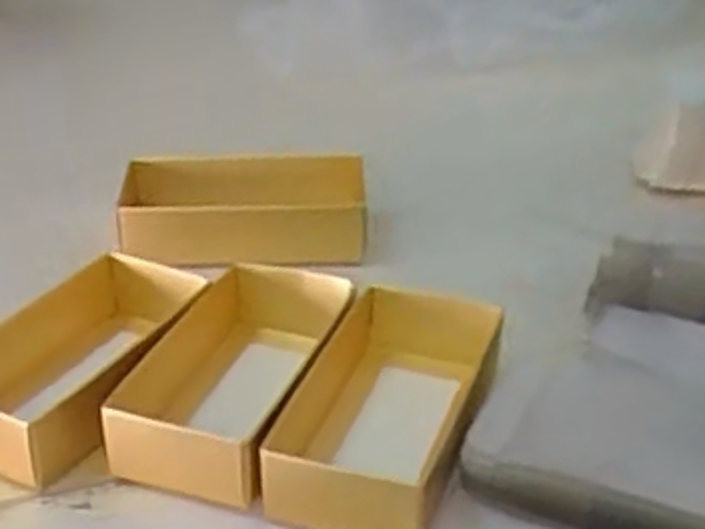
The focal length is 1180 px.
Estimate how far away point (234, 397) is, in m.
0.43
